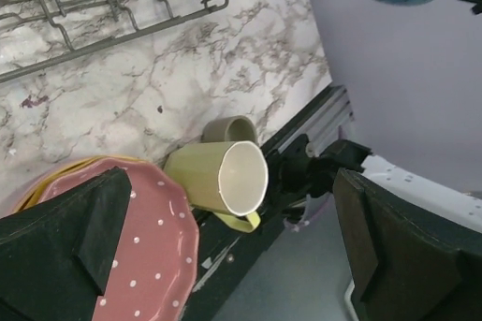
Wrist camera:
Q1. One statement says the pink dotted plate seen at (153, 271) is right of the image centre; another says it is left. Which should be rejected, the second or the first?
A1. The first

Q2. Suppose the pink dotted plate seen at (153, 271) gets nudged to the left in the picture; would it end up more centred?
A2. No

